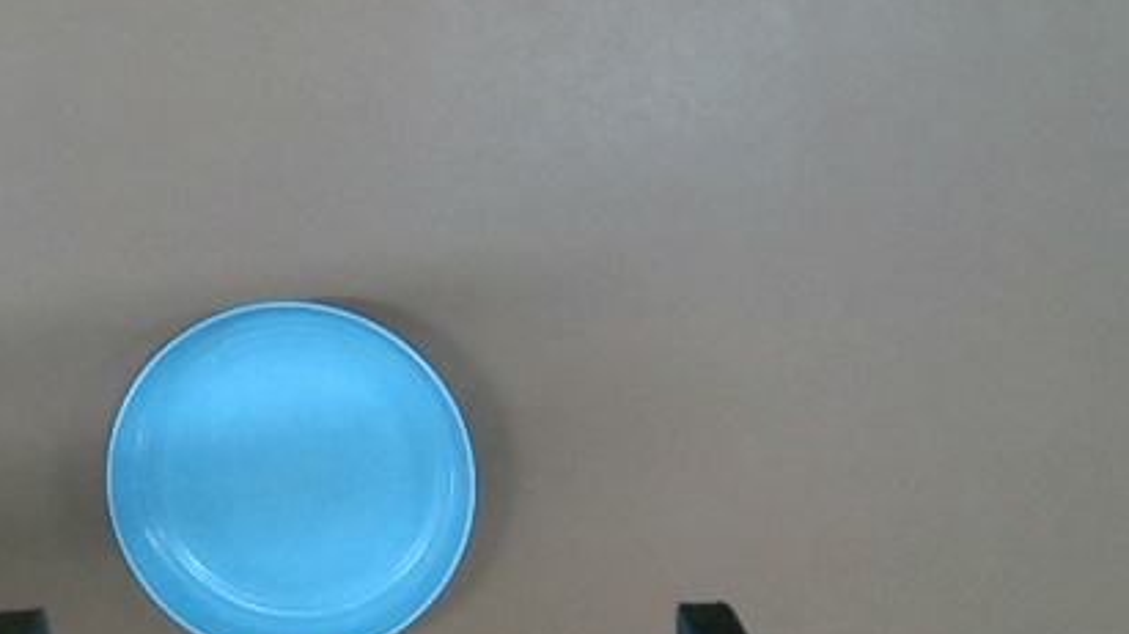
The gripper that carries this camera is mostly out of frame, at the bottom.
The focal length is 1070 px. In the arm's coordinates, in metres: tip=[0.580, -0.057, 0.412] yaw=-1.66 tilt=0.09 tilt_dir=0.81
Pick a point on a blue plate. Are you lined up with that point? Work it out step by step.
Blue plate: pixel (287, 456)
Going straight down, the gripper lands at: (466, 299)
Error right in the picture ~ -0.099 m
Error up in the picture ~ -0.086 m
Picture right, in the arm's axes = (cos(yaw), sin(yaw)) = (cos(-1.66), sin(-1.66)) = (-0.089, -0.996)
Picture up, in the arm's axes = (-sin(yaw), cos(yaw)) = (0.996, -0.089)
Move = error right * picture right + error up * picture up = -0.099 * (-0.089, -0.996) + (-0.086) * (0.996, -0.089) = (-0.077, 0.106) m
New position = tip + move = (0.580, -0.057) + (-0.077, 0.106) = (0.503, 0.049) m
Length of the move = sqrt((-0.077)**2 + 0.106**2) = 0.131 m
Lined up (within 0.02 m)? 0.131 >= 0.02, so no
